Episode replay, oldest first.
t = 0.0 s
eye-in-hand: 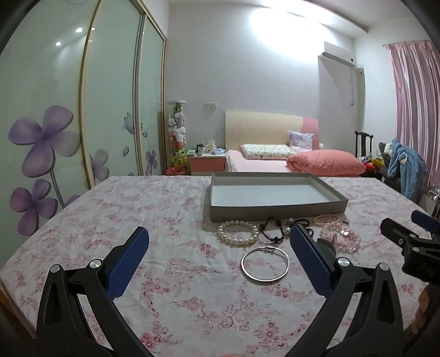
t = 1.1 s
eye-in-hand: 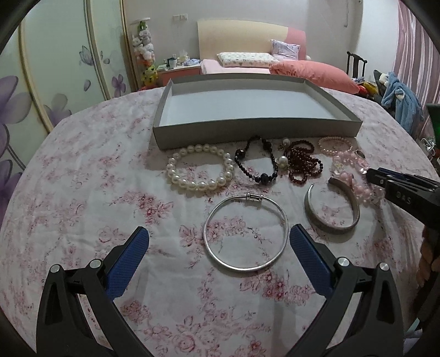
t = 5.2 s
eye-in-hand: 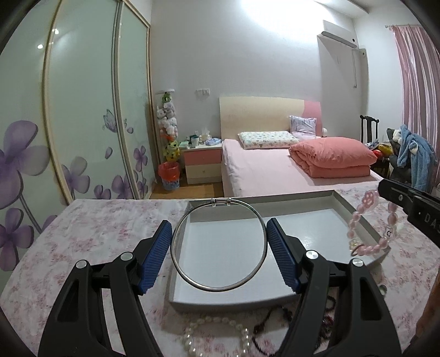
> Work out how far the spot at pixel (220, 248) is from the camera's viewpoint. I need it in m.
Around 0.252 metres
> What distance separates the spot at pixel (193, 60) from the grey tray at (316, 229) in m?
Around 2.261 metres
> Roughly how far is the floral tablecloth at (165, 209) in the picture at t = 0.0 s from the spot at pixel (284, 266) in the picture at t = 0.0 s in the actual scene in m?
Around 0.269 metres
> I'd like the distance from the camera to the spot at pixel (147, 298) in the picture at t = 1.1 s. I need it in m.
Around 0.096 metres
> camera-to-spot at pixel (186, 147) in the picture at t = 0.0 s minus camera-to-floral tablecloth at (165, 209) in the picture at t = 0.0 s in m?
Around 2.037 metres
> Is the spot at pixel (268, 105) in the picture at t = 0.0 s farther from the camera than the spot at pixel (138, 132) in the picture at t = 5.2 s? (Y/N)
Y
